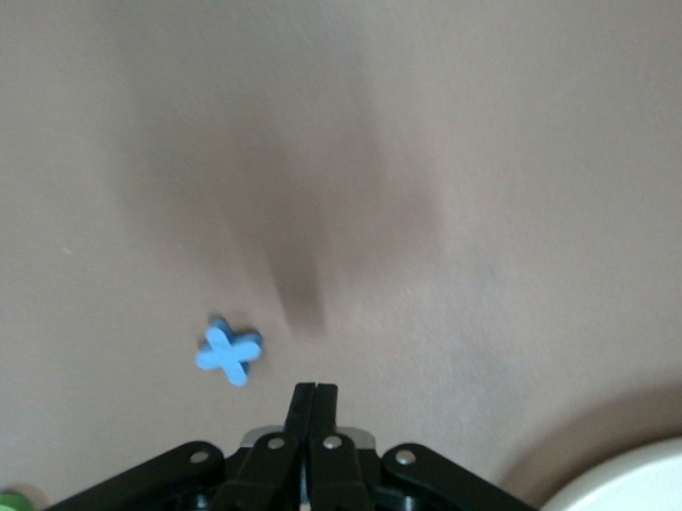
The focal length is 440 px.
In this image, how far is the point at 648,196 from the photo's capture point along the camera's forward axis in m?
0.17

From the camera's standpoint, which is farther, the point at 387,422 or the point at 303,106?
the point at 387,422

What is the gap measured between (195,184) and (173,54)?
0.05 meters

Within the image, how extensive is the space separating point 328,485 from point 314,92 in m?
0.14

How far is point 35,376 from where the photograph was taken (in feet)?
0.69

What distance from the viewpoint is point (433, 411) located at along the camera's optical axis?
0.21 m

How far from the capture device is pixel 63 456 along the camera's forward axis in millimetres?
225

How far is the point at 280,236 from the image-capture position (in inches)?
7.30

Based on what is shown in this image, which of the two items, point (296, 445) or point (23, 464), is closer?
point (296, 445)

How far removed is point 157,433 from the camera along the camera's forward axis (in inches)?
8.56

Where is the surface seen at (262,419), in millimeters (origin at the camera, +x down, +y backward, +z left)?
(79, -212, 38)

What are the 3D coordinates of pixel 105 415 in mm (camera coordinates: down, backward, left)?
(79, -216, 116)

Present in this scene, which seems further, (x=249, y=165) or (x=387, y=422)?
(x=387, y=422)

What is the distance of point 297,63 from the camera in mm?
166

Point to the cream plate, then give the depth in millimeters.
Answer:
(647, 486), 198 millimeters

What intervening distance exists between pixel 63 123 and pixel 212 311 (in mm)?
97

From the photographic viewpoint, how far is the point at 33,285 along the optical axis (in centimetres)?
19.8

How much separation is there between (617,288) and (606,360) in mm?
34
